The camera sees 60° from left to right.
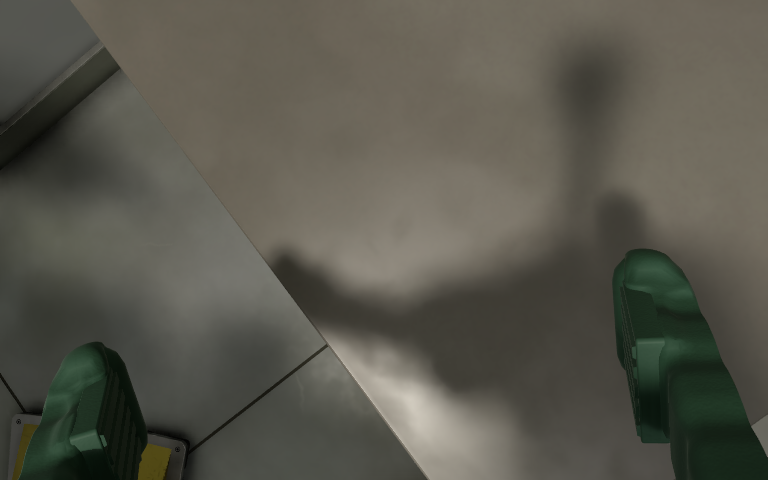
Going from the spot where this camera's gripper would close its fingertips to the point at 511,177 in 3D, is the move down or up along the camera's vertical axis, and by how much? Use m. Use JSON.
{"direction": "up", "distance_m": 0.056}

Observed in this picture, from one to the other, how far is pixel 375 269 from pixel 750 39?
18.2 centimetres

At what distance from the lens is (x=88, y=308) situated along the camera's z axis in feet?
3.727

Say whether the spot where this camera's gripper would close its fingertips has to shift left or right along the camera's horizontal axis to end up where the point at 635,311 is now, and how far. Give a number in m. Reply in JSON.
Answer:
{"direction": "right", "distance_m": 0.058}

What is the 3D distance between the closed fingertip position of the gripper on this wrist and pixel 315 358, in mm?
930

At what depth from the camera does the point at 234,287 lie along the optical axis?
1.104 metres

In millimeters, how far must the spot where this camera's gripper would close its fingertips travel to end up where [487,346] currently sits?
118

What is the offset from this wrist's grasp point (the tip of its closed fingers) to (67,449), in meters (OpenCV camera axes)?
(-0.061, 0.014, -0.040)

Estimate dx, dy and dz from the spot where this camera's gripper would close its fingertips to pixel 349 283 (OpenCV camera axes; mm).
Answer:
(-12, -10, 116)

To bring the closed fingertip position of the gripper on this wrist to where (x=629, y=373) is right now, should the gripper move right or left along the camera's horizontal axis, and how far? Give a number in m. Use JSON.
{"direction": "right", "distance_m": 0.059}

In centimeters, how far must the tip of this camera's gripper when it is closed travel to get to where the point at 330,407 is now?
93.9

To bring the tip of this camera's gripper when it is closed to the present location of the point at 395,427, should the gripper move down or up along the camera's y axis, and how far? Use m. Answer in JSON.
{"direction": "down", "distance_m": 0.052}

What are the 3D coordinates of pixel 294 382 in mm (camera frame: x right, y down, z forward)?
(-147, 234, 1086)

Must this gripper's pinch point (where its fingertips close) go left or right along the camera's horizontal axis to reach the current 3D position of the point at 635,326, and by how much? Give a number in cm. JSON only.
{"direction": "right", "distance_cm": 5.5}

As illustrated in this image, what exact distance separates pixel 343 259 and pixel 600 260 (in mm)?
109

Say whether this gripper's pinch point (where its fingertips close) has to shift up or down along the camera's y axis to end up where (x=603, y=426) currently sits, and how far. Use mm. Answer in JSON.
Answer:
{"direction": "down", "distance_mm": 49}

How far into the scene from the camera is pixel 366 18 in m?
0.292

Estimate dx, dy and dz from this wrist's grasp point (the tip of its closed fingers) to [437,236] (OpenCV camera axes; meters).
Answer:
(0.026, -0.030, 0.111)

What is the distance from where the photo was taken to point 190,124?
0.302m

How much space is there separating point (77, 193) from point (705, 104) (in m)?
1.096
